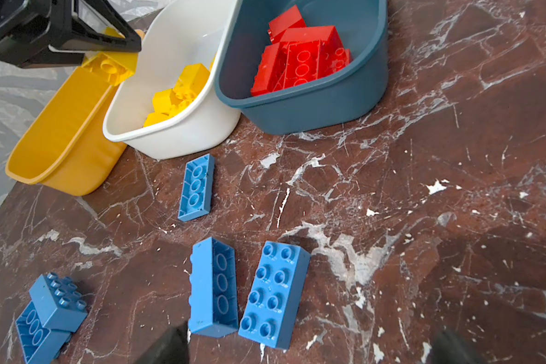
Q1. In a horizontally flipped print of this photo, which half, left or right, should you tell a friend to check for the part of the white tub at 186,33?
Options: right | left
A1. right

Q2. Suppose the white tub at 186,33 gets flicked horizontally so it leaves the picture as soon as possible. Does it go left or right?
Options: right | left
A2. left

